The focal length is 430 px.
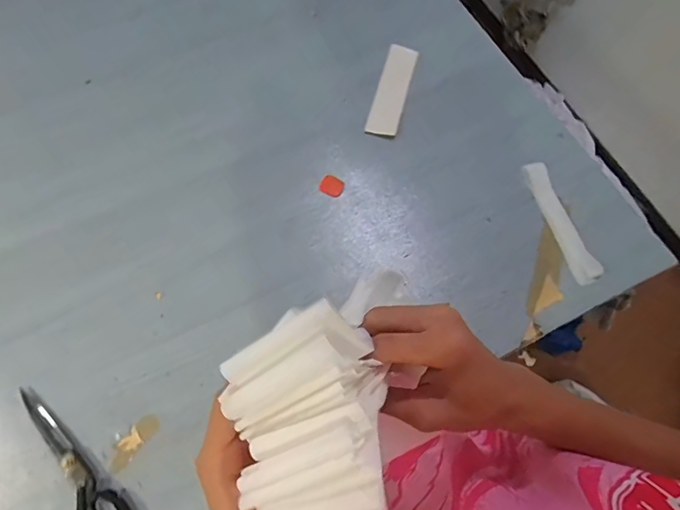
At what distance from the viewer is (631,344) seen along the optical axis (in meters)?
1.36

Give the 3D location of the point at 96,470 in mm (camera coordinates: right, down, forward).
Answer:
(-358, 317, 624)

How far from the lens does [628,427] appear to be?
1.042 feet

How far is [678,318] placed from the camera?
4.506 ft

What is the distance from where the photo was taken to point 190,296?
30.53 inches

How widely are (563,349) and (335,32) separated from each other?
117.7 cm

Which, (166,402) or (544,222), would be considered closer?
(166,402)

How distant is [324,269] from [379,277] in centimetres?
10.0

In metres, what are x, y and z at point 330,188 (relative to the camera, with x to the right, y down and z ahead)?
(-0.018, -0.128, 0.817)

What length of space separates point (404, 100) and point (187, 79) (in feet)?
1.71

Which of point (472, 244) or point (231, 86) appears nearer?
point (472, 244)

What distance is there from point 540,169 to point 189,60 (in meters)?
0.82

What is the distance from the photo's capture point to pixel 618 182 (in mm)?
1668

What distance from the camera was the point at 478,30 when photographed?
101.7 centimetres

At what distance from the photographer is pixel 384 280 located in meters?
0.75

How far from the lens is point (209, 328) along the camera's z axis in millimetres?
739

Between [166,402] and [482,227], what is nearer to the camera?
[166,402]

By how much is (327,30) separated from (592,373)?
1311mm

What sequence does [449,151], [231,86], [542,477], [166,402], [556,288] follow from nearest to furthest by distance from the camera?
[542,477]
[166,402]
[556,288]
[449,151]
[231,86]

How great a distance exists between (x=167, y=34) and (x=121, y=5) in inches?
4.55

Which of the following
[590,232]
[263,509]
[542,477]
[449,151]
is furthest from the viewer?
[590,232]

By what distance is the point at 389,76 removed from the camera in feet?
3.08

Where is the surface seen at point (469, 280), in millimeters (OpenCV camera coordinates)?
(232, 46, 759)
